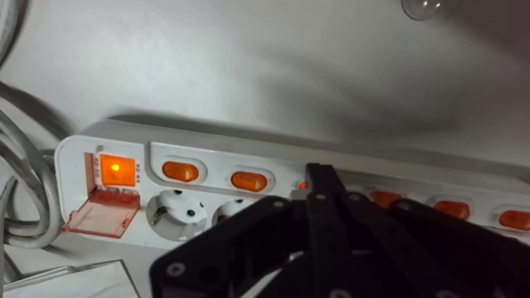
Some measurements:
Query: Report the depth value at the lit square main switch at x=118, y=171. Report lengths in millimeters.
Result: 187 mm
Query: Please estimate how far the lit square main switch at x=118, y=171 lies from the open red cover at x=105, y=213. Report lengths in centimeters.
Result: 2.6 cm
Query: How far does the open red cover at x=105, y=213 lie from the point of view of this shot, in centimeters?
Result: 18.2 cm
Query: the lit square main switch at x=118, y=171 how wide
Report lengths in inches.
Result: 0.9 in
